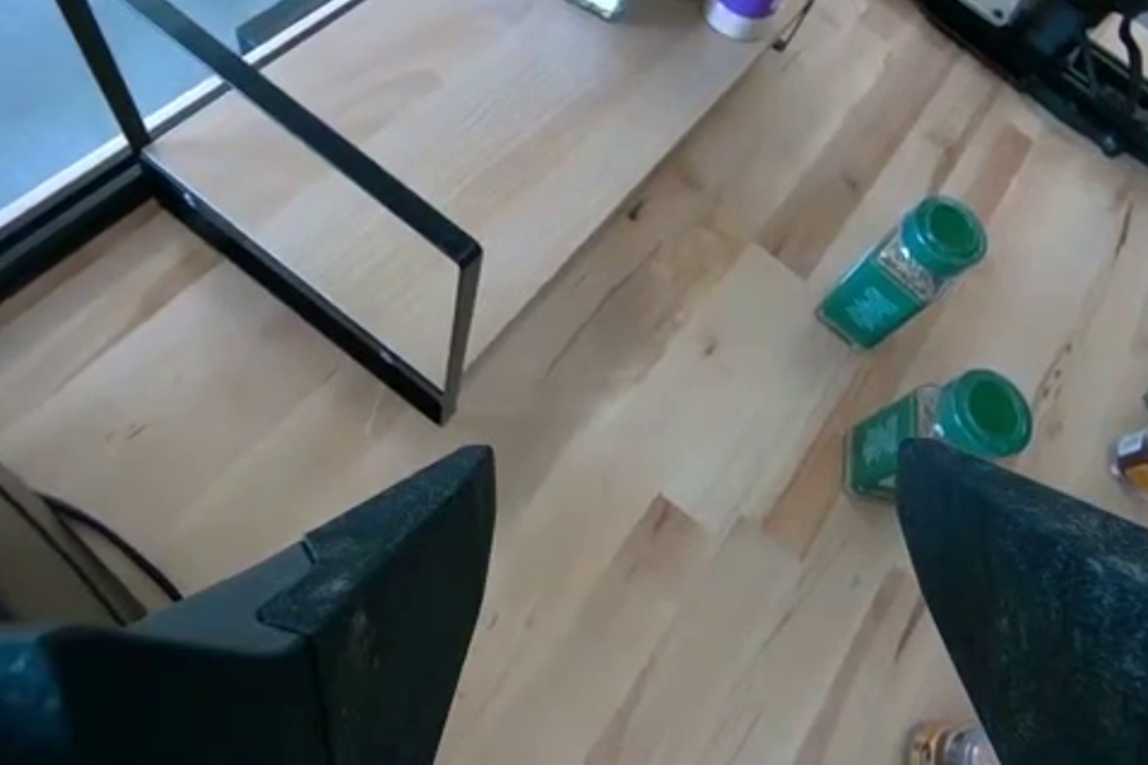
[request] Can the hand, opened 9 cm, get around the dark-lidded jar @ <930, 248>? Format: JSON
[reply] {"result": true}
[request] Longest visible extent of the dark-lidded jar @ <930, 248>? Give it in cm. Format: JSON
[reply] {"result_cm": 10.8}
